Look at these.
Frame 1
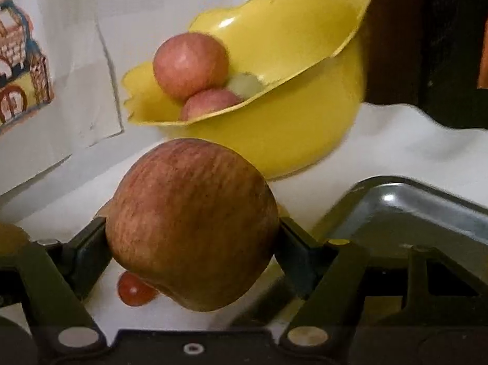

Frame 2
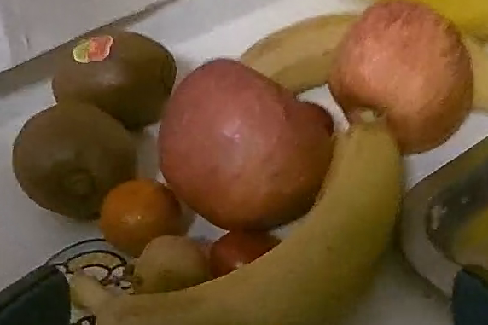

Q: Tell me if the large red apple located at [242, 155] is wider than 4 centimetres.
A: yes
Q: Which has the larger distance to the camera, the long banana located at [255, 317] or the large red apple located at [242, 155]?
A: the large red apple
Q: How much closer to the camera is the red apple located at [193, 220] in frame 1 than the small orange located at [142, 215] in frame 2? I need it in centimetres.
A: 14.4 centimetres
